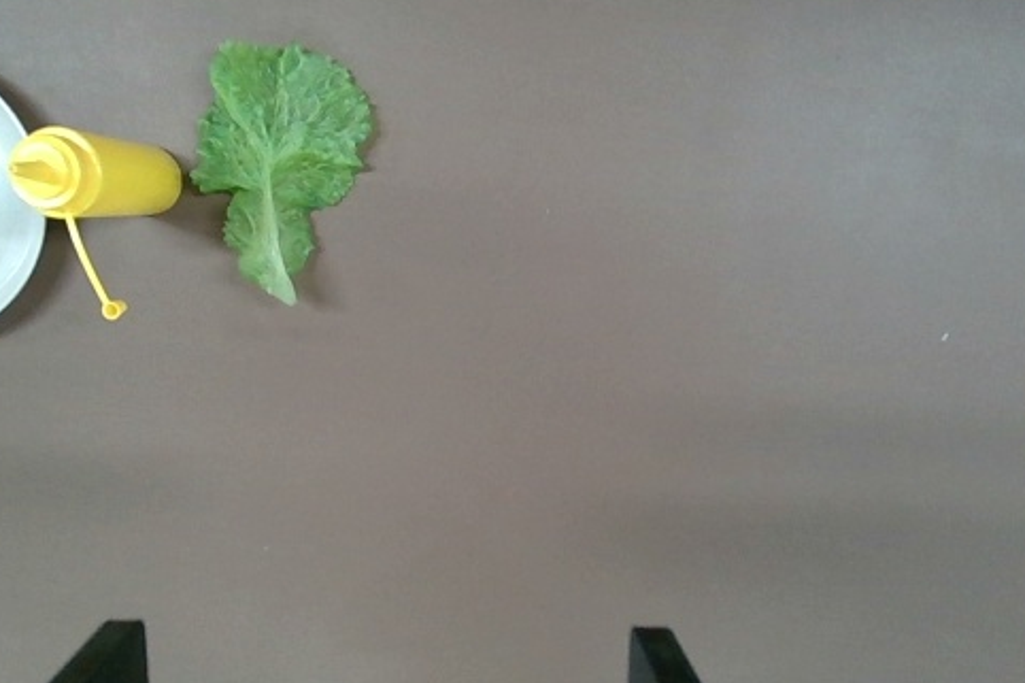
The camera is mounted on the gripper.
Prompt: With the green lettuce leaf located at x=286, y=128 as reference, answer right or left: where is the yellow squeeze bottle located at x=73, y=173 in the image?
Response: left

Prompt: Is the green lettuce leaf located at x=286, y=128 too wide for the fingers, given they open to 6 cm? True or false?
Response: true

